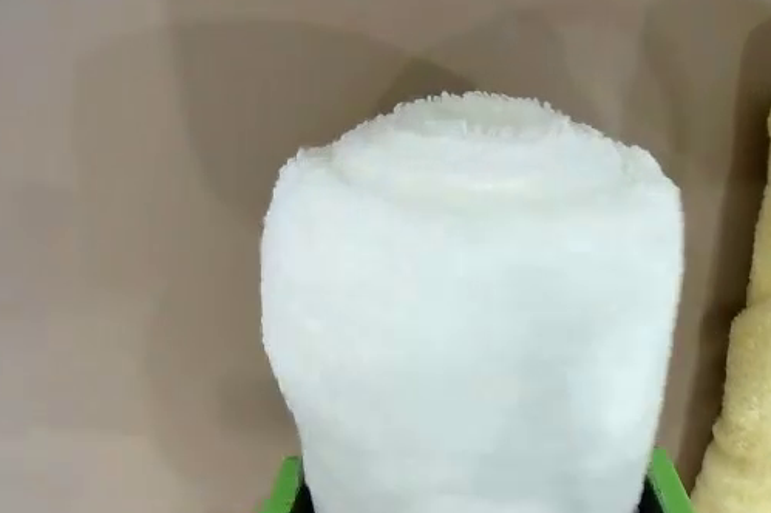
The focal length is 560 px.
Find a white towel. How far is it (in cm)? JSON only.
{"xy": [472, 396], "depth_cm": 8.5}
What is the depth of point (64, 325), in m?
0.125
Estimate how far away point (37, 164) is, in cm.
10.6
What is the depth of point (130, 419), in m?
0.143
